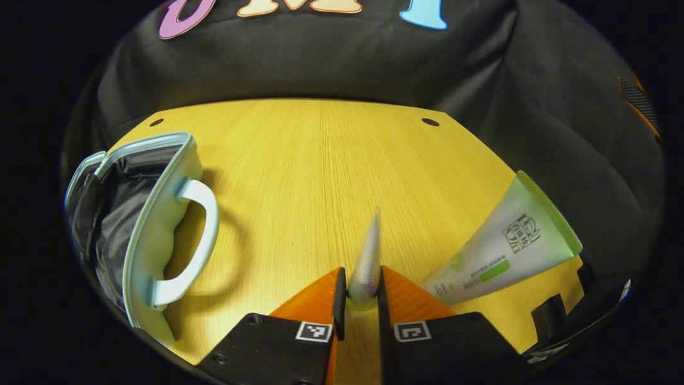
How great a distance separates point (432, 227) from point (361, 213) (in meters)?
0.089

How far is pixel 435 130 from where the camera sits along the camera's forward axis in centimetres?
45.4

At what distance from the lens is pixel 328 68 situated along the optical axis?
1.535ft

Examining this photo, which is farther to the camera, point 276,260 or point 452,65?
point 452,65

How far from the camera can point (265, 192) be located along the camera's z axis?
0.246 m

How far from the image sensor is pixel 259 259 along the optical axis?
0.581 ft

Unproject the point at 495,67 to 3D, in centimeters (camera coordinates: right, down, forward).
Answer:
(53.1, -50.8, 42.8)

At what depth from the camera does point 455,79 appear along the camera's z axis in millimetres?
496

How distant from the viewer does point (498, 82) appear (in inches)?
18.22

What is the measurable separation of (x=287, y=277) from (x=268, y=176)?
0.521 feet

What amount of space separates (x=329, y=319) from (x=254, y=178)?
0.777 ft

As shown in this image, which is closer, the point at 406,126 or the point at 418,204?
the point at 418,204

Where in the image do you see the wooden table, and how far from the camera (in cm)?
[312,155], 31.6 cm

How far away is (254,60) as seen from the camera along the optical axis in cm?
41.7

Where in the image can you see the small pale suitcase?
(160, 225)

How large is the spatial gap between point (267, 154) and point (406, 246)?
25.8 cm

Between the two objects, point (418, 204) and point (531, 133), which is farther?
point (531, 133)

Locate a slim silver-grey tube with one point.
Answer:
(368, 251)

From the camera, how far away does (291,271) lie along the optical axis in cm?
17.3

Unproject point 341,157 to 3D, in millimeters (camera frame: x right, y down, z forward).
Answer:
(-2, -64, 321)
